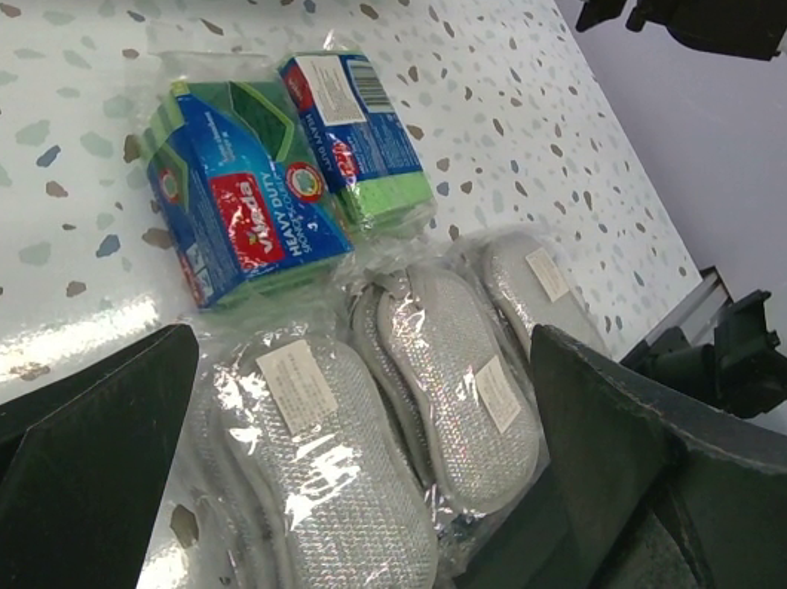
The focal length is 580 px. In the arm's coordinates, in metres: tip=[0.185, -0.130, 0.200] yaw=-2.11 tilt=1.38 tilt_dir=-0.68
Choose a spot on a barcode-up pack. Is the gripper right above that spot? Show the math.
Barcode-up pack: at (368, 162)
Going straight down, the gripper lands at: (140, 435)
Gap right in the image ≈ 0.088 m
Gap up in the image ≈ 0.166 m
Image right, in the arm's axes = (cos(yaw), sin(yaw)) = (cos(-2.11), sin(-2.11)) = (-0.513, -0.858)
Image up, in the arm's axes = (-sin(yaw), cos(yaw)) = (0.858, -0.513)
Move = gap right × image right + gap up × image up = 0.088 × (-0.513, -0.858) + 0.166 × (0.858, -0.513) = (0.097, -0.161) m
Goal = tip + move = (0.185, -0.130) + (0.097, -0.161) = (0.282, -0.291) m
Distance to move = √(0.097² + (-0.161)²) = 0.188 m
Lined up (within 0.02 m)? 0.188 ≥ 0.02, so no
